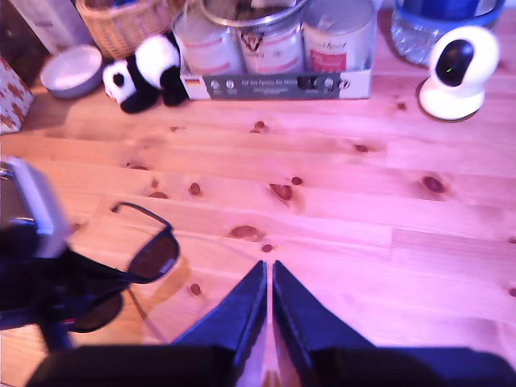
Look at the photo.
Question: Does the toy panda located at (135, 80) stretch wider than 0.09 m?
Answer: yes

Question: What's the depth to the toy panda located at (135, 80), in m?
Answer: 0.641 m

